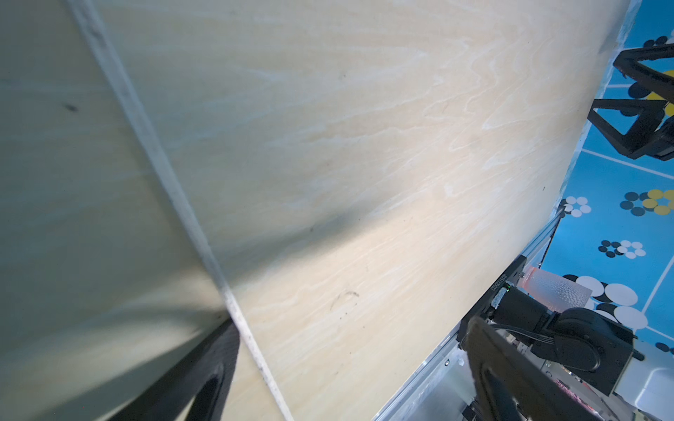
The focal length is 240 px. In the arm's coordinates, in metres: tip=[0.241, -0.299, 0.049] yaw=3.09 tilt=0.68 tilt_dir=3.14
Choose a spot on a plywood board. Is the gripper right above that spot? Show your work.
Plywood board: at (368, 132)
Spot straight below the gripper: (313, 290)
Error right in the image ≈ 0.030 m
Error up in the image ≈ 0.068 m
Image right, in the arm's axes = (cos(yaw), sin(yaw)) = (cos(3.09), sin(3.09)) = (-0.999, 0.052)
Image up, in the arm's axes = (-sin(yaw), cos(yaw)) = (-0.052, -0.999)
Move = error right × image right + error up × image up = 0.030 × (-0.999, 0.052) + 0.068 × (-0.052, -0.999) = (-0.034, -0.066) m
New position = tip + move = (0.241, -0.299) + (-0.034, -0.066) = (0.207, -0.365) m
Distance to move = √((-0.034)² + (-0.066)²) = 0.074 m
Lined up (within 0.02 m)? 0.074 ≥ 0.02, so no
